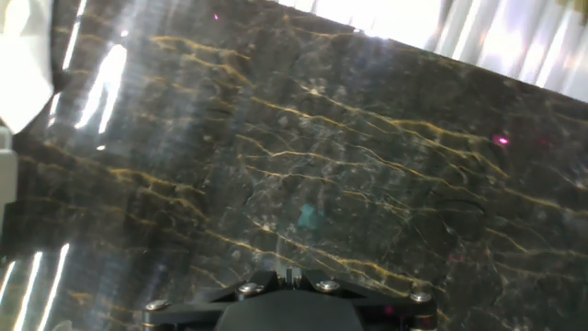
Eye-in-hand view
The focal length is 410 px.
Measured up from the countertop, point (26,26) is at 29mm.
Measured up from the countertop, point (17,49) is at 36mm.
